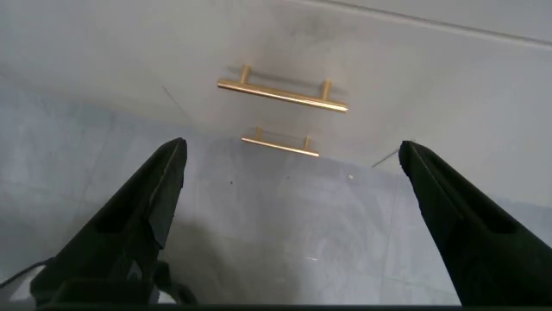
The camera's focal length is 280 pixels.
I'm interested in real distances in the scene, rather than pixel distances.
How far is point (321,222) located from point (218,93)? Use a full sentence.
Answer:
The estimated distance from point (218,93) to point (321,222) is 42.2 cm.
Which is at less depth: point (397,186) or point (218,93)? Use a full sentence.
Answer:
In the comparison between point (397,186) and point (218,93), the closer to the camera is point (218,93).
distance from camera to point (291,283)? Use a full sentence.
Answer:
The estimated depth of point (291,283) from the camera is 68.2 cm.
Point (214,282) — depth? Use a full sentence.
Answer:
Point (214,282) is at a depth of 68.8 cm.
distance from camera to point (203,126)? Use a full sentence.
Answer:
Point (203,126) appears at a camera distance of 65.8 cm.
Estimate how far from the lens point (321,222) is. Use a full sentence.
Answer:
Point (321,222) has a depth from the camera of 70.9 cm.
What's the depth of point (207,137) in this frame? Use a full sentence.
Answer:
The depth at point (207,137) is 76.8 cm.
